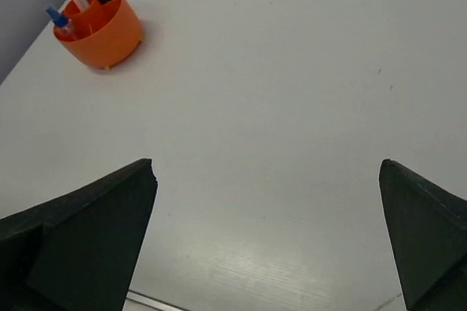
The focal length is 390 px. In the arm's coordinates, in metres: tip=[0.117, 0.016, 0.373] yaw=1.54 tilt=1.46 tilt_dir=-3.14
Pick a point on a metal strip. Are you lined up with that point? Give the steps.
Metal strip: pixel (171, 310)
Spot straight below the gripper: (366, 308)
Offset right in the image ≈ -0.244 m
Offset up in the image ≈ 0.004 m
Image right, in the arm's axes = (cos(yaw), sin(yaw)) = (cos(1.54), sin(1.54)) = (0.031, 1.000)
Image up, in the arm's axes = (-sin(yaw), cos(yaw)) = (-1.000, 0.031)
Move = offset right × image right + offset up × image up = -0.244 × (0.031, 1.000) + 0.004 × (-1.000, 0.031) = (-0.012, -0.244) m
New position = tip + move = (0.117, 0.016) + (-0.012, -0.244) = (0.105, -0.228) m
Length of the move = √((-0.012)² + (-0.244)²) = 0.244 m
Lined up (within 0.02 m)? 0.244 ≥ 0.02, so no
